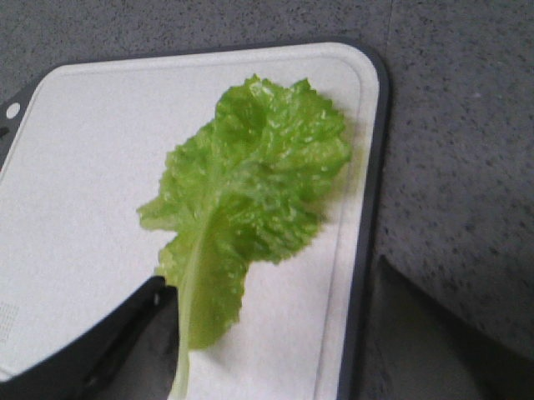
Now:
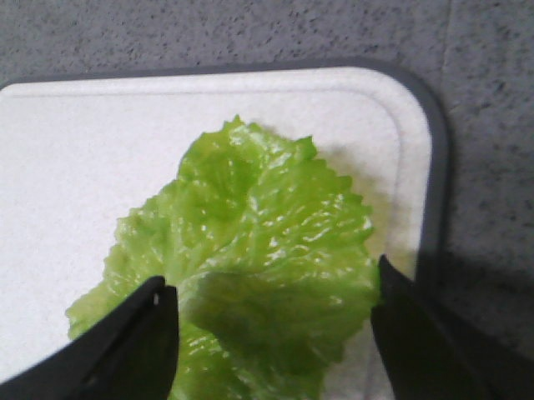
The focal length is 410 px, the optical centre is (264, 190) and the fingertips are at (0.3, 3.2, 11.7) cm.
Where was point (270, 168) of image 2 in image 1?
[281, 100]
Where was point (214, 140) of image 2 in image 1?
[238, 91]
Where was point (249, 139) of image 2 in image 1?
[262, 90]
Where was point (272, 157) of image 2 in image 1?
[282, 94]
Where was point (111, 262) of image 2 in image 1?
[163, 182]
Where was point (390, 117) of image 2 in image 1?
[355, 72]
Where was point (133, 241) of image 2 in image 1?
[180, 166]
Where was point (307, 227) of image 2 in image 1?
[305, 133]
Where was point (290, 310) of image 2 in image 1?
[296, 178]
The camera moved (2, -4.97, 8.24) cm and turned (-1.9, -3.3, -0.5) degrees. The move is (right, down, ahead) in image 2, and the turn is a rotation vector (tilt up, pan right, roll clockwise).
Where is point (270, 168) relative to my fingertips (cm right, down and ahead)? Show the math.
In image 1: (281, 100)
Lens distortion: small
With the camera's turn undone = (281, 100) rotated by (1.9, 3.3, 0.5) degrees = (306, 85)
Shift in y = 85 − 168 = -83 px
Pixels from centre = 85 − 190 = -105 px
Depth = (focal length × move down − pixels from centre × move ahead) ÷ shift = (410 × (-4.97) − (-105) × 8.24) ÷ (-83) = (-2037.7 − (-865.2)) ÷ (-83) = -1172.5 ÷ (-83) = 14.1 cm
Right of the camera = (x − centre x) × depth ÷ focal length = (270 − 264) × 14.1 ÷ 410 = 0.2 cm
Down from the camera = (y − centre y) × depth ÷ focal length = (168 − 190) × 14.1 ÷ 410 = -0.8 cm
From the fingertips = (right, down, depth) − fingertips = (0.2, -0.8, 14.1) − (0.3, 3.2, 11.7) = (-0.1, -4.0, 2.4) cm
Would closing now pinch that exact spot? no
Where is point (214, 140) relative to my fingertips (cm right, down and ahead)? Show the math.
In image 1: (238, 91)
Lens distortion: small
With the camera's turn undone = (238, 91) rotated by (1.9, 3.3, 0.5) degrees = (262, 77)
Shift in y = 77 − 140 = -63 px
Pixels from centre = 77 − 190 = -113 px
Depth = (focal length × move down − pixels from centre × move ahead) ÷ shift = (410 × (-4.97) − (-113) × 8.24) ÷ (-63) = (-2037.7 − (-931.12)) ÷ (-63) = -1106.58 ÷ (-63) = 17.6 cm
Right of the camera = (x − centre x) × depth ÷ focal length = (214 − 264) × 17.6 ÷ 410 = -2.1 cm
Down from the camera = (y − centre y) × depth ÷ focal length = (140 − 190) × 17.6 ÷ 410 = -2.1 cm
From the fingertips = (right, down, depth) − fingertips = (-2.1, -2.1, 17.6) − (0.3, 3.2, 11.7) = (-2.4, -5.3, 5.9) cm
Would closing now pinch that exact spot? no
